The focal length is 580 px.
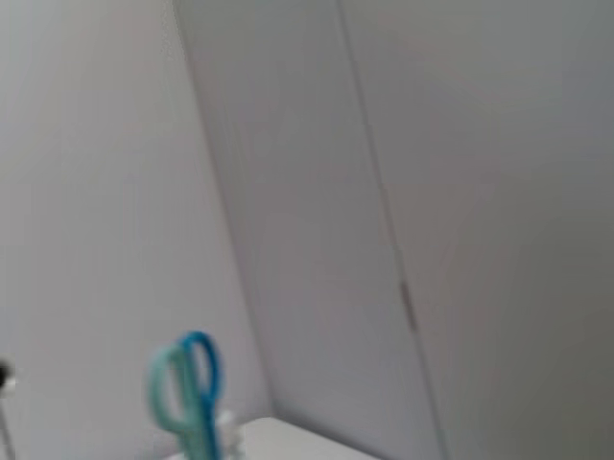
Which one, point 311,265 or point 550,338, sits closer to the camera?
point 550,338

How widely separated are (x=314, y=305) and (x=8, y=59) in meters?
0.50

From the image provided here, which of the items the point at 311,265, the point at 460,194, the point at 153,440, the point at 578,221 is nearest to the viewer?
the point at 578,221

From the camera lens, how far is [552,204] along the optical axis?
415mm

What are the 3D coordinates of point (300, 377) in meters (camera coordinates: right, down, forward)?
(-0.018, 0.201, 0.801)

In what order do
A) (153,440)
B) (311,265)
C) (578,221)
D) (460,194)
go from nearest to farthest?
(578,221), (460,194), (311,265), (153,440)

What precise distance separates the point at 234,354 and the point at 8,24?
55.4 centimetres

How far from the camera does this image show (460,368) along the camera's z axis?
1.737 ft

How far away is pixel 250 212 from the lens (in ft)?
2.67

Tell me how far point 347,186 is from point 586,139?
0.27 meters

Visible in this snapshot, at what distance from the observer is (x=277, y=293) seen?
0.80 m

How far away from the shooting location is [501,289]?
470 mm

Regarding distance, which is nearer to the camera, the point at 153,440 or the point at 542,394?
the point at 542,394

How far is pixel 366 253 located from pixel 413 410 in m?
0.17

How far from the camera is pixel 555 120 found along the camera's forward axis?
397mm

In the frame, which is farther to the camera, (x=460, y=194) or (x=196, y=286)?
(x=196, y=286)

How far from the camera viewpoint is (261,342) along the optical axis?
88.9cm

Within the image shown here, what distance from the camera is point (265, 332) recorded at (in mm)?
866

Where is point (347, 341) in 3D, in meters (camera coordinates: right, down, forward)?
(0.040, 0.129, 0.676)

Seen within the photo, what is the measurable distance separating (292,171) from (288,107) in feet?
0.24

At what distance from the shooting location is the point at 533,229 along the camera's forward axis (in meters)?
0.43

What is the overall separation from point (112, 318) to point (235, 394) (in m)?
0.23

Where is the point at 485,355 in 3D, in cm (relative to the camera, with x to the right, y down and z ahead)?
(14.7, 10.6, 50.0)
